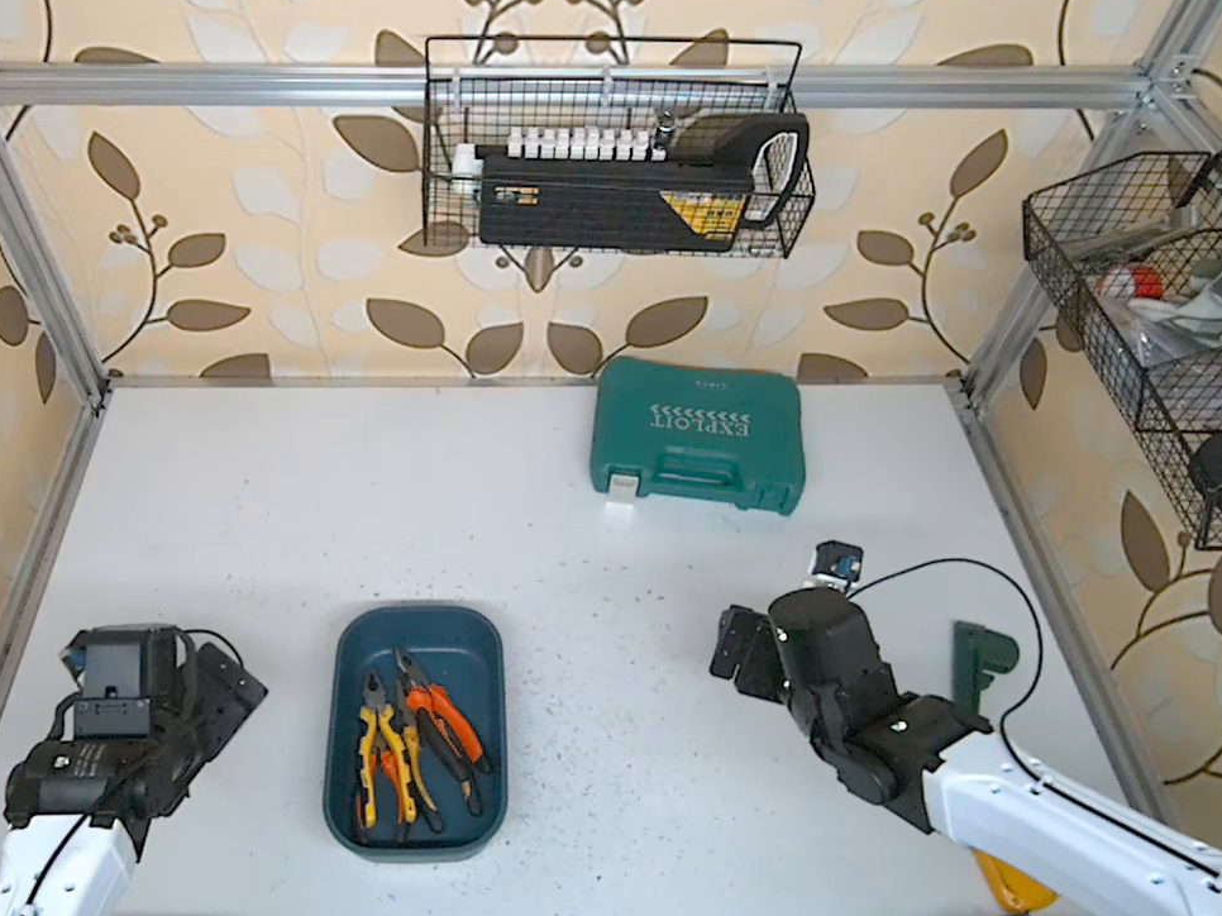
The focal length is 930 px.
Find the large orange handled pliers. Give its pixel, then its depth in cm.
(440, 717), 91.7 cm
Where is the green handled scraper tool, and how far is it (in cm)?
(978, 654), 95.9 cm
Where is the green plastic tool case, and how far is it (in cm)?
(659, 428), 112.2 cm
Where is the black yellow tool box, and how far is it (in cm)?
(695, 198), 85.3 cm
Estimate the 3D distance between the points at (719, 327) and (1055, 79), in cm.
43.1
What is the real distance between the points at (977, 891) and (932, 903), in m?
0.043
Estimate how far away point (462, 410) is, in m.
1.219
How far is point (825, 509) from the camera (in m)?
1.112
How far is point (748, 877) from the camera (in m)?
0.842
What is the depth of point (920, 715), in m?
0.635
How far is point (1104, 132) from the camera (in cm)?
98.6
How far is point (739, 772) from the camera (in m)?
0.904
